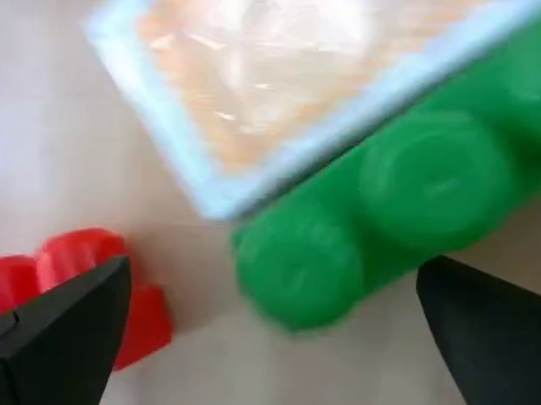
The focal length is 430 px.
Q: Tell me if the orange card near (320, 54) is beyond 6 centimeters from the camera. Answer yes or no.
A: yes
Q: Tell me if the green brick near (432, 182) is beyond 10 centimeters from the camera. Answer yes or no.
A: no
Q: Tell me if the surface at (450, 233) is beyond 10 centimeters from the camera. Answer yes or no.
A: no
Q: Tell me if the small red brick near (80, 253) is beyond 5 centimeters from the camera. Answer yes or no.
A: yes
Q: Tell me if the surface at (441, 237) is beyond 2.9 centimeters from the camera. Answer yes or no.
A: yes
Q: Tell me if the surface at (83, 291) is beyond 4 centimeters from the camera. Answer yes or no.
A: yes
